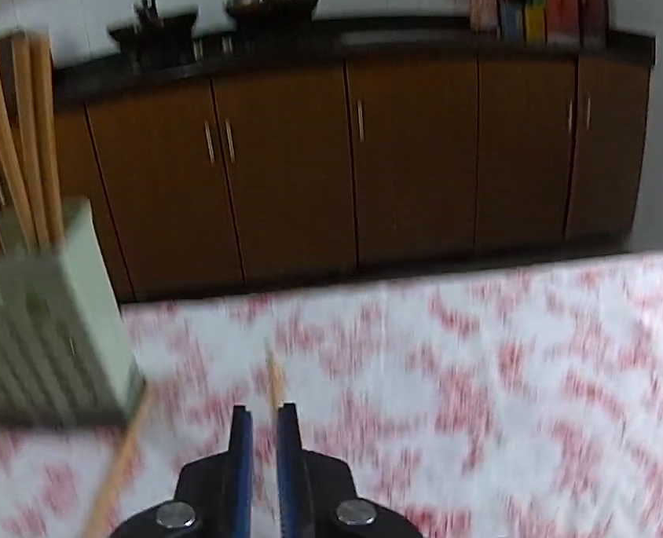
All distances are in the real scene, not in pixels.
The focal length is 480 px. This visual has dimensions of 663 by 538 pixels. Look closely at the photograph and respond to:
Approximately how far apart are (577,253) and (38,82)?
1872 mm

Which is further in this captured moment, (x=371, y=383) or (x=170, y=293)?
(x=170, y=293)

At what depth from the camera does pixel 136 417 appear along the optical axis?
29.7cm

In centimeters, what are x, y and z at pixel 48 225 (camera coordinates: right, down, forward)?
(-13.9, -2.4, 21.0)

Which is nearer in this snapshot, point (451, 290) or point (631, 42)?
point (451, 290)

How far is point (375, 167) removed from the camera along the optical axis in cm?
143.2

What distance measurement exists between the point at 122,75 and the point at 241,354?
1.33 metres

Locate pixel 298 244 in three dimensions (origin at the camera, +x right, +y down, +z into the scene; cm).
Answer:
(-10.4, -7.7, 151.9)

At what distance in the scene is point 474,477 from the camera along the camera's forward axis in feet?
0.82

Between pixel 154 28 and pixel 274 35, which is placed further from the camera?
pixel 274 35

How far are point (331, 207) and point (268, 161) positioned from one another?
0.797 feet

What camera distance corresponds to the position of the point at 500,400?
11.96 inches

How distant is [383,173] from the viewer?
144.5cm

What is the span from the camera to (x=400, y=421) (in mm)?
294

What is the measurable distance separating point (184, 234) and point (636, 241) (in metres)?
1.71

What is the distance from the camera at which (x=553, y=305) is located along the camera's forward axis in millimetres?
397

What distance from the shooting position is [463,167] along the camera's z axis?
1467 mm
